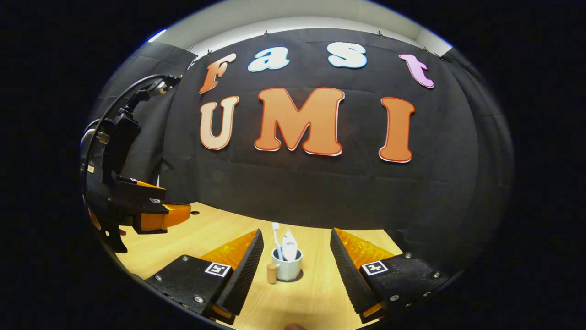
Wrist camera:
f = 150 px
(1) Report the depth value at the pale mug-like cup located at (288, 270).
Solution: 253 millimeters.
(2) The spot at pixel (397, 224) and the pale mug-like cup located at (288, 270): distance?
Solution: 551 millimeters.
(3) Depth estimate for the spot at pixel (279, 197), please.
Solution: 620 millimeters.
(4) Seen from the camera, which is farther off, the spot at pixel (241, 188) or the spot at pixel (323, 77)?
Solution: The spot at pixel (241, 188).
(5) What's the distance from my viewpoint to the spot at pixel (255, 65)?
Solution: 569 millimeters.
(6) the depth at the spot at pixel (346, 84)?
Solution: 481 millimeters.
